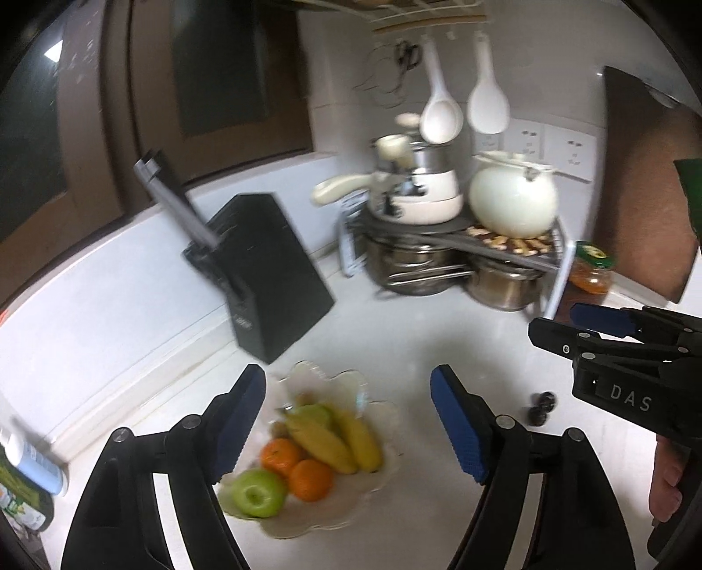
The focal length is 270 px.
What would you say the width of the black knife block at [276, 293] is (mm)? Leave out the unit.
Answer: 124
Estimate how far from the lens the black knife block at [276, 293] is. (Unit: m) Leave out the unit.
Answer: 0.353
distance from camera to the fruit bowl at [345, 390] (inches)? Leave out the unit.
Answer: 11.0
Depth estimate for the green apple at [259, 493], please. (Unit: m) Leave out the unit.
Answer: 0.179
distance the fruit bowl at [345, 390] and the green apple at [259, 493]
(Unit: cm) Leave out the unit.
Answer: 14.3
